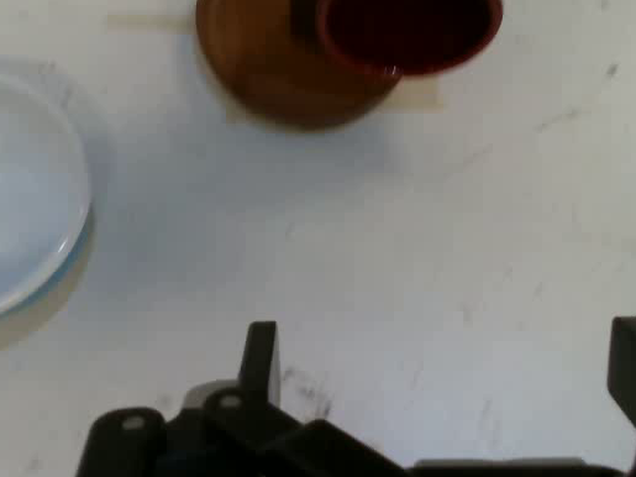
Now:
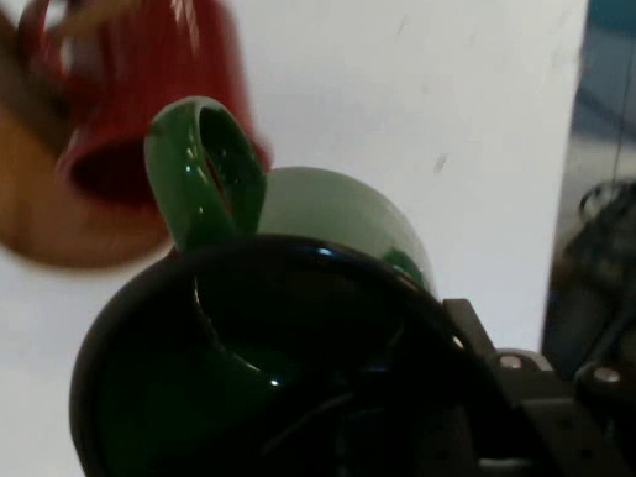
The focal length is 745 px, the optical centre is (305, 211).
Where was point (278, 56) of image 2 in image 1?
out of view
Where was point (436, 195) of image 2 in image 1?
[606, 92]
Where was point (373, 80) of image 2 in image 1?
out of view
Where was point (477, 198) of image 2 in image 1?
out of view
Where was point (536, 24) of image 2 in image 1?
out of view
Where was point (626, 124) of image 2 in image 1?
out of view
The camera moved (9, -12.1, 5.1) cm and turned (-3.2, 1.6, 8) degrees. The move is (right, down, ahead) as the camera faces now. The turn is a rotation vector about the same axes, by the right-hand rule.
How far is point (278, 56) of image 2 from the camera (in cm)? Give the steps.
Same point in image 1: out of view, so can't triangulate
Estimated depth ≈ 47.0 cm
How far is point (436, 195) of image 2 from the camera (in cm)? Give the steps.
Same point in image 1: (606, 92)
Lens distortion: small
Without the rotation = (606, 92) rotated by (3.2, -1.6, -8) degrees = (563, 11)
Shift in y = 11 - 195 = -184 px
Pixels from centre = 11 - 211 = -200 px
Depth = (focal length · move down - pixels from centre · move ahead) / shift = (745 · (-12.1) - (-200) · 5.1) / (-184) = (-9014.5 - (-1020)) / (-184) = -7994.5 / (-184) = 43.4 cm
